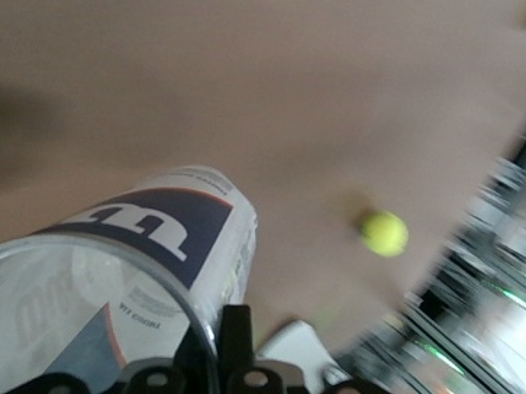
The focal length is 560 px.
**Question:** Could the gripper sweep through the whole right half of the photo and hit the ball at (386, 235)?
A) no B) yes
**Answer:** B

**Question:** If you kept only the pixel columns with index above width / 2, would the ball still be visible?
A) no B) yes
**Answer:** B

